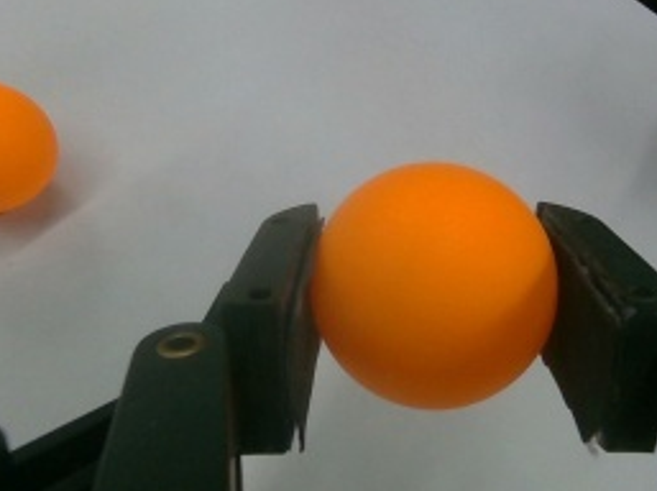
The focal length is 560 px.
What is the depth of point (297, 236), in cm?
9.0
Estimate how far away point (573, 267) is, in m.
0.08
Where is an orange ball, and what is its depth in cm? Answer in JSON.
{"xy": [435, 272], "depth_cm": 6.7}
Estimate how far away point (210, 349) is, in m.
0.07
